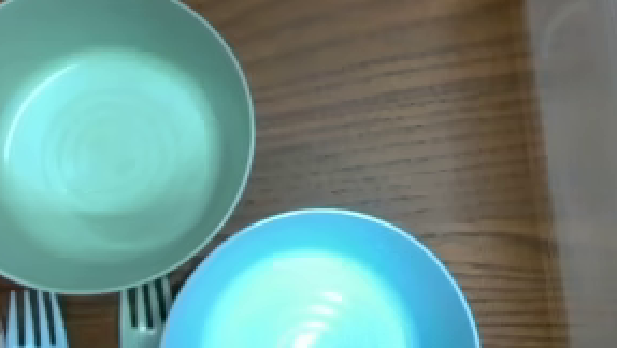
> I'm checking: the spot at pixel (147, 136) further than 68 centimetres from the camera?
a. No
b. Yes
a. No
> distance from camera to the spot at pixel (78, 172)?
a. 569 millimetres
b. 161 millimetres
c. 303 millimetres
c. 303 millimetres
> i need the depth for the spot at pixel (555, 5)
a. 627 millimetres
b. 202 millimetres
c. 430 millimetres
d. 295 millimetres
d. 295 millimetres
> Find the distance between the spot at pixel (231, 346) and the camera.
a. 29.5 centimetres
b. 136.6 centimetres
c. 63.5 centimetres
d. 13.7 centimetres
a. 29.5 centimetres
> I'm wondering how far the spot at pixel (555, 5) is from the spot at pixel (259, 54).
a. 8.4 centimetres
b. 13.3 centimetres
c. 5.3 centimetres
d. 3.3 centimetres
b. 13.3 centimetres
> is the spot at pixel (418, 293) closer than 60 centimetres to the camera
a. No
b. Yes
b. Yes
